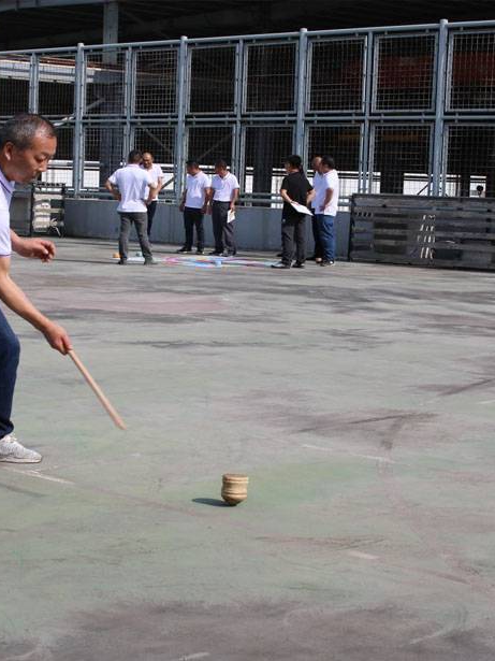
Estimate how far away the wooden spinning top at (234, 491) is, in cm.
556.6
